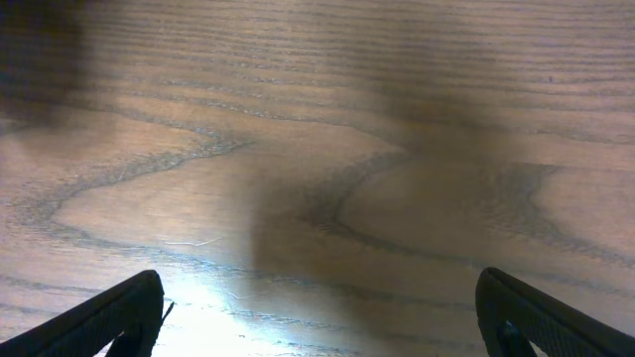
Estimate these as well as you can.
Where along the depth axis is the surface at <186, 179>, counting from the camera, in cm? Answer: 16.1cm
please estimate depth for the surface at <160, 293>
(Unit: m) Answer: 0.098m
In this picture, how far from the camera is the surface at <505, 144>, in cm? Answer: 16.6cm
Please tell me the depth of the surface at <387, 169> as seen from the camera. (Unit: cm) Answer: 16.3cm
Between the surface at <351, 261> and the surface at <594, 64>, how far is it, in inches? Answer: 6.7in
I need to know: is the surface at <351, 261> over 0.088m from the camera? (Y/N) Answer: Y
